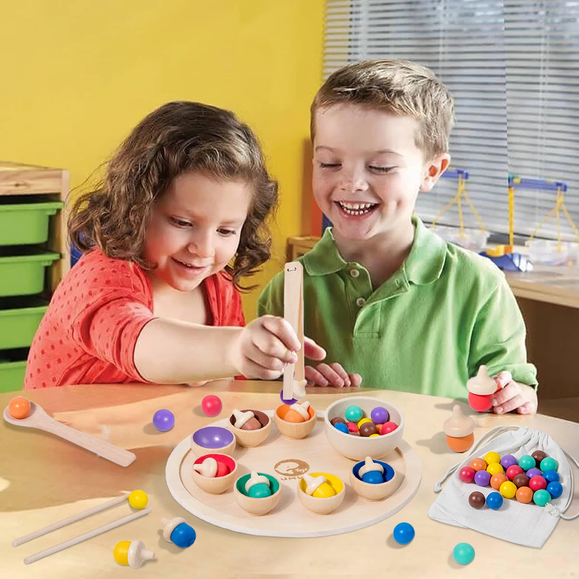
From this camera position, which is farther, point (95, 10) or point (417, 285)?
point (95, 10)

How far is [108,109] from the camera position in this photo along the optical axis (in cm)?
282

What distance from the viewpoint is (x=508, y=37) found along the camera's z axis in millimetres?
2727

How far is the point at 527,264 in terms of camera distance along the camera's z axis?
2.38 meters

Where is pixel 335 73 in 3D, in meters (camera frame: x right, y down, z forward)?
(0.08, -0.36, 1.42)

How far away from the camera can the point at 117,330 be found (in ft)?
3.52

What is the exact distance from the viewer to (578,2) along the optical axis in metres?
2.52

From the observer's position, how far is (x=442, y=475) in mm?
891

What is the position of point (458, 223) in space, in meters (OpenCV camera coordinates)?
(0.59, -0.23, 2.97)

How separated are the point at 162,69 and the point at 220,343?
6.88ft

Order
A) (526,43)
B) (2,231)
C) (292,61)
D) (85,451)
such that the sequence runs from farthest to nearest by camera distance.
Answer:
(292,61) > (526,43) > (2,231) > (85,451)

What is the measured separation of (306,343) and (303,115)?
7.57 ft

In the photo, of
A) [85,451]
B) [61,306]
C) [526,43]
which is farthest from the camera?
[526,43]

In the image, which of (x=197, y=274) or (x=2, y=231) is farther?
(x=2, y=231)

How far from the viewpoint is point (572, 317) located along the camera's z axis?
2492 mm

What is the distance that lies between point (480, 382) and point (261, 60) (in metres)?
2.31

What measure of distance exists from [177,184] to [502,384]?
20.9 inches

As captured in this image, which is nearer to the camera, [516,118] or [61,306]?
[61,306]

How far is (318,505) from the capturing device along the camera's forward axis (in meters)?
0.78

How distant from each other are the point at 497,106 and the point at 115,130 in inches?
50.6

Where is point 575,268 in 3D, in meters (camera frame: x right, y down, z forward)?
(0.84, -0.06, 2.47)

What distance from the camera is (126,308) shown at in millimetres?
1119

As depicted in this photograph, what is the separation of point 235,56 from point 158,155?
1944 millimetres
